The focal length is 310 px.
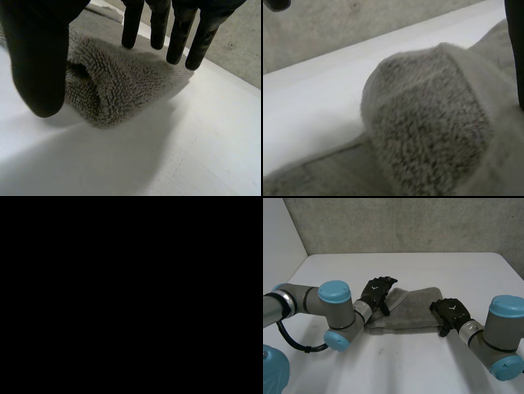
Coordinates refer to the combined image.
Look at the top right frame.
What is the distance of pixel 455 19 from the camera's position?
2.228 feet

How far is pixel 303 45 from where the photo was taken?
0.592m

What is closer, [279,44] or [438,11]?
[279,44]

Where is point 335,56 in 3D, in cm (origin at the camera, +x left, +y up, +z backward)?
(10.6, 7.6, -55.9)

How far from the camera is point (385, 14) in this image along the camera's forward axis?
0.681 metres

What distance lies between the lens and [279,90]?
0.417 metres

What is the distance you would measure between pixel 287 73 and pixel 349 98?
0.246 meters

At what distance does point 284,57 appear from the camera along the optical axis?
57.7cm

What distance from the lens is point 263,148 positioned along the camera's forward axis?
0.250 metres

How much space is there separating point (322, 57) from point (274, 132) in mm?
328

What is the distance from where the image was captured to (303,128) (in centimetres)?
26.8

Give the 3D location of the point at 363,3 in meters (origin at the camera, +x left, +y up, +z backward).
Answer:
(0.064, 0.202, -0.645)

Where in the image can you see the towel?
(439, 125)

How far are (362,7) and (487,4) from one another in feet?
1.109

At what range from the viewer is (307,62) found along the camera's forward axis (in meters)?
0.570

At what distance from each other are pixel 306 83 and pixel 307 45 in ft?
0.680

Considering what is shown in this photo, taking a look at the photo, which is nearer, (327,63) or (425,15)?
(327,63)
